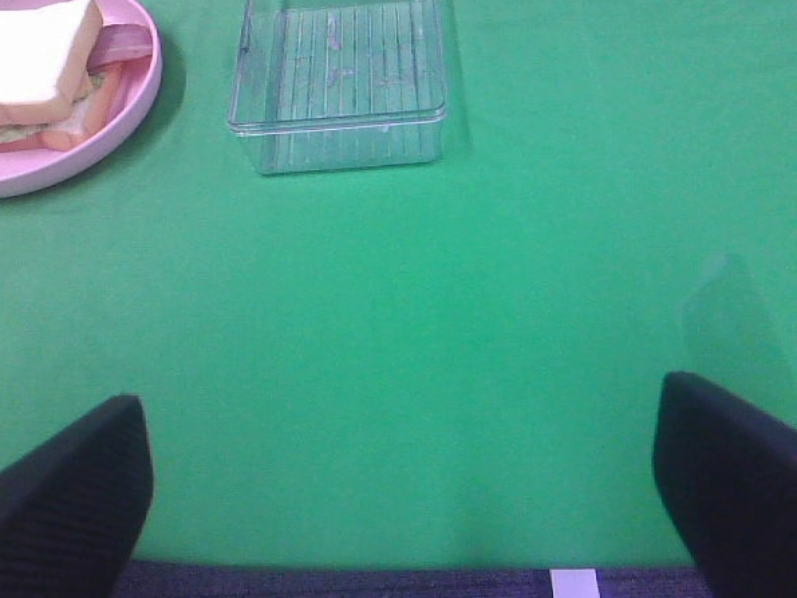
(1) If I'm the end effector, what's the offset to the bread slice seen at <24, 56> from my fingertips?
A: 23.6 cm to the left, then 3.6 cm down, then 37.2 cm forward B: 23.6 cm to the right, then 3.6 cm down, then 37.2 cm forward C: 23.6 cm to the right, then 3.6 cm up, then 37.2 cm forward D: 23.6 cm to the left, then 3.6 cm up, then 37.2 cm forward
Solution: D
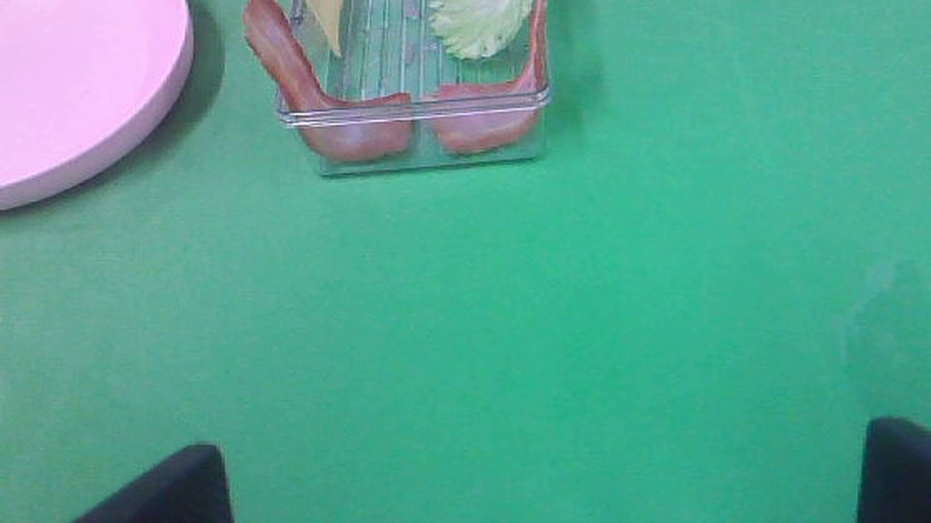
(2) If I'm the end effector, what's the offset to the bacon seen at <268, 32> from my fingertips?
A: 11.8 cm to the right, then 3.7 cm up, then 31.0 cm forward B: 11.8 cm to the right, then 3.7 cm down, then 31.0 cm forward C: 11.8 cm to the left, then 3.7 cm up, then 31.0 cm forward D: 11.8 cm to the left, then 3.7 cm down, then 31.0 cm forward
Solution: C
